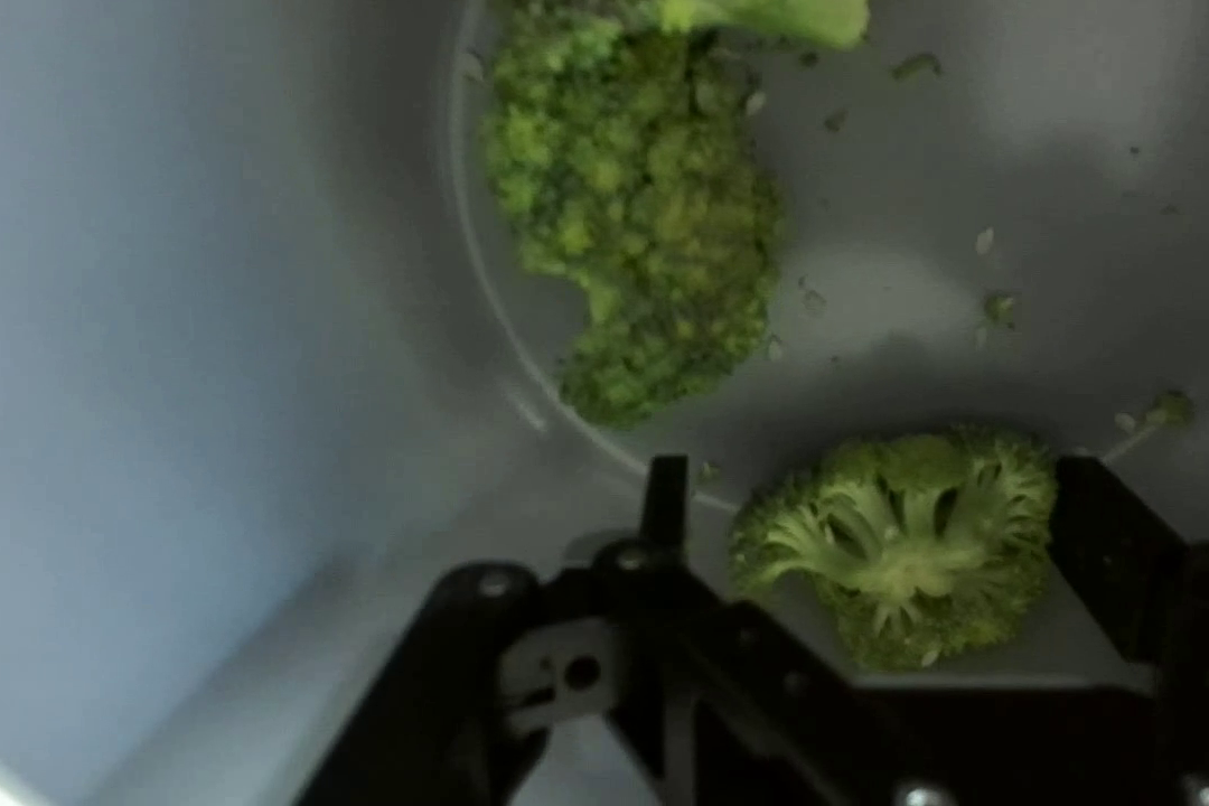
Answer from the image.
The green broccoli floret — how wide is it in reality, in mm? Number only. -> 66
